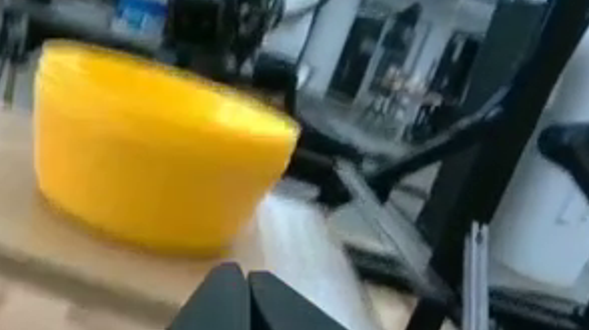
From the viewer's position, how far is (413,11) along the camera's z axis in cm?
350.5

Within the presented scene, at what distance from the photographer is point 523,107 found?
2.452 feet

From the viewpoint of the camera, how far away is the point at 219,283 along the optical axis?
9.7 centimetres

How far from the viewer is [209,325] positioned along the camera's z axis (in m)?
0.081

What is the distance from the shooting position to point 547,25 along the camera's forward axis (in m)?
0.727

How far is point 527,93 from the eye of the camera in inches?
29.27

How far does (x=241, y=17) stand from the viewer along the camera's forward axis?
0.555 metres
